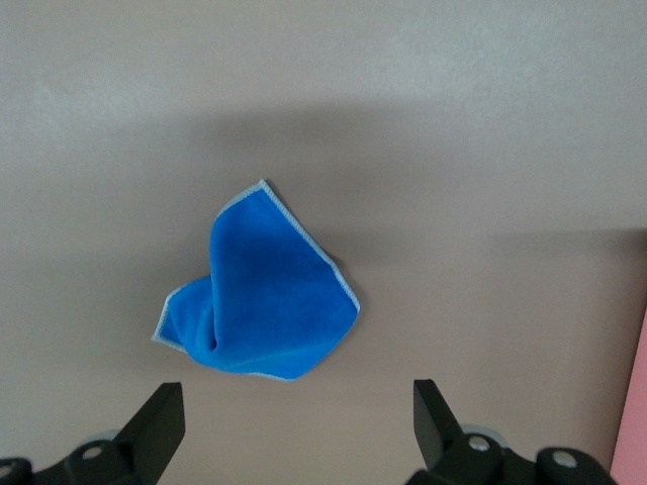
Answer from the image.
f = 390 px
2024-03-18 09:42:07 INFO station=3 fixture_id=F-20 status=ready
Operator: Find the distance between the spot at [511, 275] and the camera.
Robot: 34.4 centimetres.
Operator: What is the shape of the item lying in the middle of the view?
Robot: It is an irregular, crumpled shape with a few pointed corners.
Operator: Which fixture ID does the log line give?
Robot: F-20
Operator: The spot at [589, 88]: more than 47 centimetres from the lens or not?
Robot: Nope.
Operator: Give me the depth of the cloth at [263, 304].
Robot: 32.6 centimetres.
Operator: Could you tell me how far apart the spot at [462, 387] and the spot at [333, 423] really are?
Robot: 14.5 centimetres.
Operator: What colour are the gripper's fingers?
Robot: The gripper's fingers are black.
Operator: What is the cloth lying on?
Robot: a plain, flat surface
